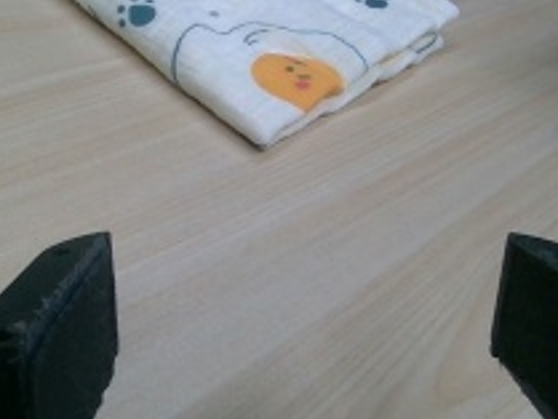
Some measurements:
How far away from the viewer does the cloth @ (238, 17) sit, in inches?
roughly 9.4 inches

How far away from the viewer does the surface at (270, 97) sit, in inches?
roughly 8.2 inches

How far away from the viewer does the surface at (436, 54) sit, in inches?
roughly 11.3 inches

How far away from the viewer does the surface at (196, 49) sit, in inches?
roughly 8.4 inches

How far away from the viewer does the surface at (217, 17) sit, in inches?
roughly 9.1 inches

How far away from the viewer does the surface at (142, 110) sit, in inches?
roughly 7.9 inches

